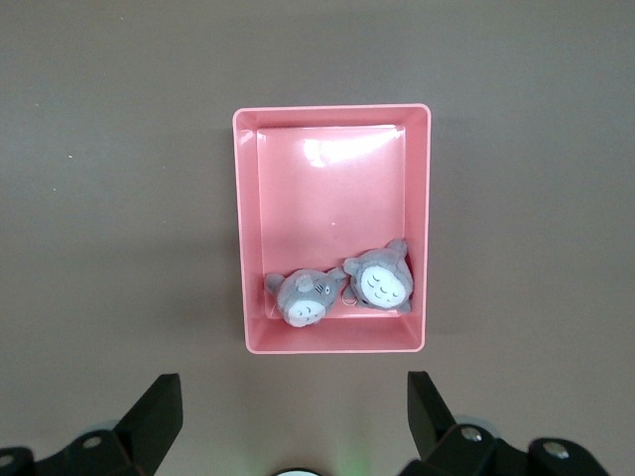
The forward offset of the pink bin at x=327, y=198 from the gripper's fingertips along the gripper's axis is 42.7 centimetres.
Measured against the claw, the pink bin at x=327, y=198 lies right.
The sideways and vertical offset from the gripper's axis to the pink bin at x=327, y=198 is 2.7 centimetres to the right and 7.2 centimetres up.
